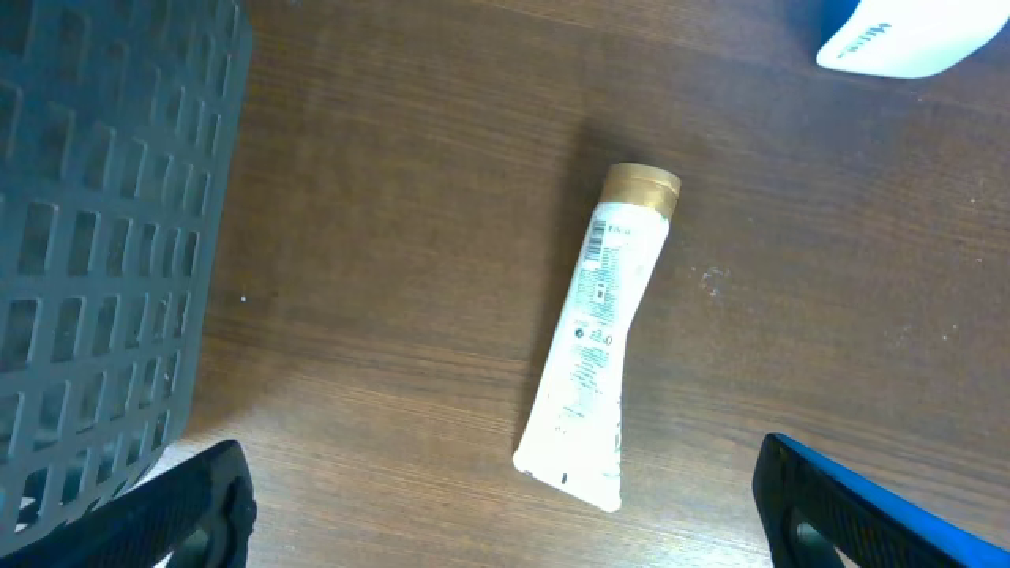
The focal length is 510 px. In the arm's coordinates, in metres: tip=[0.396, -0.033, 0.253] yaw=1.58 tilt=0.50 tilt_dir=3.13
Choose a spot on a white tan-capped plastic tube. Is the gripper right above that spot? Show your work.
White tan-capped plastic tube: pixel (570, 444)
Spot straight below the gripper: (500, 349)
Offset right in the image ≈ 0.044 m
Offset up in the image ≈ -0.056 m
Image right, in the arm's axes = (cos(yaw), sin(yaw)) = (cos(1.58), sin(1.58)) = (-0.009, 1.000)
Image up, in the arm's axes = (-sin(yaw), cos(yaw)) = (-1.000, -0.009)
Move = offset right * image right + offset up * image up = 0.044 * (-0.009, 1.000) + (-0.056) * (-1.000, -0.009) = (0.056, 0.045) m
Target = tip + move = (0.396, -0.033) + (0.056, 0.045) = (0.452, 0.012) m
Distance to move = sqrt(0.056^2 + 0.045^2) = 0.072 m
Lined up (within 0.02 m)? 0.072 >= 0.02, so no
